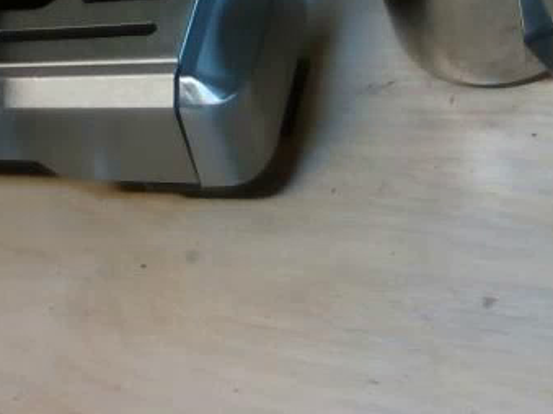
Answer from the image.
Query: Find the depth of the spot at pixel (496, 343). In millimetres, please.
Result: 308
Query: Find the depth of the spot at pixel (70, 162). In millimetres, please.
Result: 370
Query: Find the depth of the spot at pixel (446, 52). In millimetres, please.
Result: 354
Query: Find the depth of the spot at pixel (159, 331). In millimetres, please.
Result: 345
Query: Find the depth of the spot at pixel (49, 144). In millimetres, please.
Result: 363
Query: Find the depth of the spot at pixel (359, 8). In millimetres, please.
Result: 396
